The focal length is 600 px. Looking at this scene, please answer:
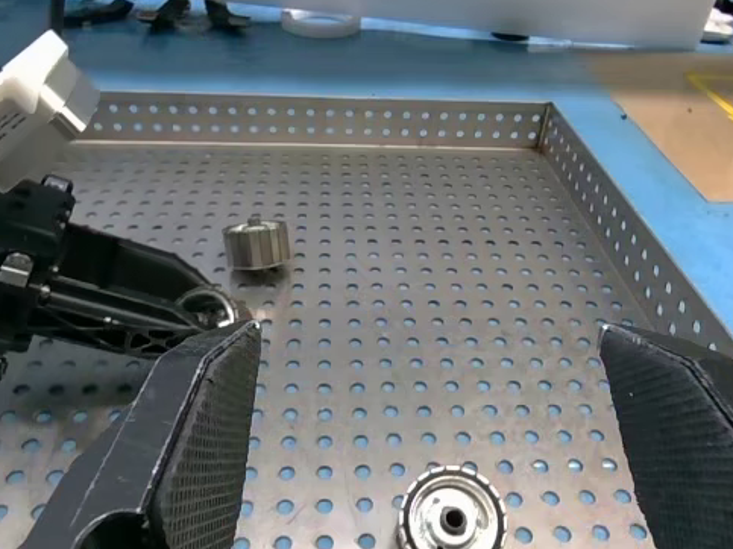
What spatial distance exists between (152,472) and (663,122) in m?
0.581

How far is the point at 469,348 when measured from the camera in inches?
11.60

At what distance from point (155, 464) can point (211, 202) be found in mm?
344

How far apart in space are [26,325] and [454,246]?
0.774ft

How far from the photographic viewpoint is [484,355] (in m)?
0.291

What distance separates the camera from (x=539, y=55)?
67.4 cm

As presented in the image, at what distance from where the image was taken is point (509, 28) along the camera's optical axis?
2.340 feet

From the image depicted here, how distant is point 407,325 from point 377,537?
0.118 meters

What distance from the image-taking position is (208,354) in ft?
0.278

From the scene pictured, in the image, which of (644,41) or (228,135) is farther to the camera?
(644,41)

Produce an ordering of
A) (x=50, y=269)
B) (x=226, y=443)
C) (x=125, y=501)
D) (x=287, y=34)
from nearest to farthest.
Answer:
(x=125, y=501)
(x=226, y=443)
(x=50, y=269)
(x=287, y=34)

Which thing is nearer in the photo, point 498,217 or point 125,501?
point 125,501

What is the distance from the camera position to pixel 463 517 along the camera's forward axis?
193 mm

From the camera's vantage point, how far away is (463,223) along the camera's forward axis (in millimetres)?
387

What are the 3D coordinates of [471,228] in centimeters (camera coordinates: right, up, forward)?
(6.7, 2.9, 38.4)

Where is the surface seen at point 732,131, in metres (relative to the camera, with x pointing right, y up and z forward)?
(0.325, 0.127, 0.531)

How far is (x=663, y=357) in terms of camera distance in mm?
84

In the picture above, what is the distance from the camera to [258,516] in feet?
0.710

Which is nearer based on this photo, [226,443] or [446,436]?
[226,443]

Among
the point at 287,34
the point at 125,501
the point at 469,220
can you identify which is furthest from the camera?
the point at 287,34

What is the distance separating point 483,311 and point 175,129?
28.4 cm

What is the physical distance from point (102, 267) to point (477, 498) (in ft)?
0.558

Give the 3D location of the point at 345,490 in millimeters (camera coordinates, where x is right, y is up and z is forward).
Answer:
(-8, -84, 228)
